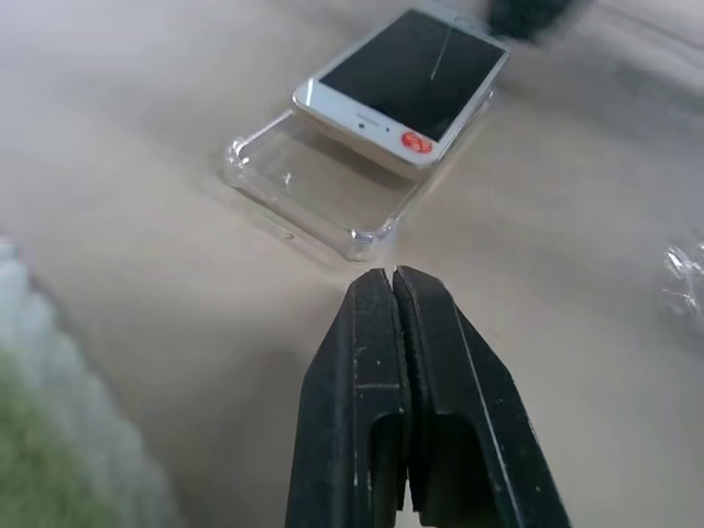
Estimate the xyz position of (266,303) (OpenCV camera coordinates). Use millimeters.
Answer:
(-22, 9, 111)

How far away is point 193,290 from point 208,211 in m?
0.028

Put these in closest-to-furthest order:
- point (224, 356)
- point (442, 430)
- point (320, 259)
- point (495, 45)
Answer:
point (442, 430) < point (224, 356) < point (320, 259) < point (495, 45)

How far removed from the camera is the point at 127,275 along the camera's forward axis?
4.18 inches

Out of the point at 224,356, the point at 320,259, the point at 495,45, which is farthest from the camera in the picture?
the point at 495,45

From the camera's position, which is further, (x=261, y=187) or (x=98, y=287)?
(x=261, y=187)

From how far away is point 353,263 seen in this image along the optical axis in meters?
0.125

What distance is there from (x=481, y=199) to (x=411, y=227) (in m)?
0.032

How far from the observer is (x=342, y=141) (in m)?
0.142

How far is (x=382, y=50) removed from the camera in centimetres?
17.1

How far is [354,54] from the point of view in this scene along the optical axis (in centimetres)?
16.5

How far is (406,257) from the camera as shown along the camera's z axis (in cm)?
12.8

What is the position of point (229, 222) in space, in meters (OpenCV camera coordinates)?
(-0.035, -0.013, 0.125)

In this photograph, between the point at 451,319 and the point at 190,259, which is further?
the point at 190,259

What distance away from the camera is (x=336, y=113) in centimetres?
14.0

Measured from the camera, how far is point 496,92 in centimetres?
19.2

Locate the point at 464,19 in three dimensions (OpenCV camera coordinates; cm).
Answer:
(5.2, -11.6, 20.1)

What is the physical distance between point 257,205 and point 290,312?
0.128ft

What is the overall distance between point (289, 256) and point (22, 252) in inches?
2.51

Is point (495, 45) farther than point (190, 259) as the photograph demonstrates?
Yes

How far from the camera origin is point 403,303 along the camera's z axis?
76 millimetres

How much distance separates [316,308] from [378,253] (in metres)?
0.026
